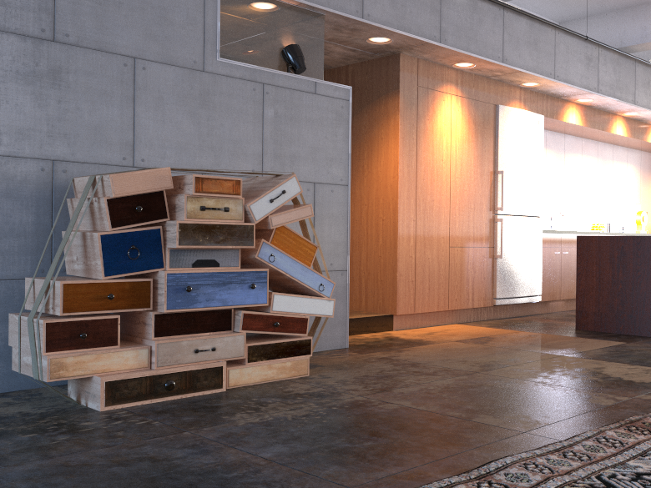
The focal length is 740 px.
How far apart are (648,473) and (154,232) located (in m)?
2.78

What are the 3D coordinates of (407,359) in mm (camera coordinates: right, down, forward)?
(615, 860, 5481)

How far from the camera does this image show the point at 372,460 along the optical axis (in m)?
2.95

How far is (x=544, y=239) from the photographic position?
892 centimetres

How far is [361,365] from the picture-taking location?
17.0ft

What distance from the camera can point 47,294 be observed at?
389cm

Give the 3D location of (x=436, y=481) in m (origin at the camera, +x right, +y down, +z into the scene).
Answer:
(0.39, 0.84, 2.59)

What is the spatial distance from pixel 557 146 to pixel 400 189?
3921 millimetres

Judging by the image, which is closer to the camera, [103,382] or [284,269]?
[103,382]

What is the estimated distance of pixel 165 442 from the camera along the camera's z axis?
326 centimetres

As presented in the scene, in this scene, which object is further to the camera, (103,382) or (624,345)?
(624,345)

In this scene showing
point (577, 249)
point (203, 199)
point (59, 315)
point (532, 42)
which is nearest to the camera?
point (59, 315)

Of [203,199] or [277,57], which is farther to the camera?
[277,57]

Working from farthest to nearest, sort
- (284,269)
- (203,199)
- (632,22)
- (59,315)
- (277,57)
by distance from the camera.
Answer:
(632,22), (277,57), (284,269), (203,199), (59,315)

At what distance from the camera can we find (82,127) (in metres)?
4.62

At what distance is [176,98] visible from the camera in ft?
16.5

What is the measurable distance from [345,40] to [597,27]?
15.2 ft

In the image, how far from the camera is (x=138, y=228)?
13.6 ft

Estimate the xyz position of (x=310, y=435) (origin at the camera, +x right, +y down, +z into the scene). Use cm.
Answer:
(-7, 86, 333)

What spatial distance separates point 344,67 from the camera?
25.5 feet

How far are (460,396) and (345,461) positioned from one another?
1.39m

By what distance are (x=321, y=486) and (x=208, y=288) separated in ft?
6.30

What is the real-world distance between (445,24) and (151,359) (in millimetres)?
4348
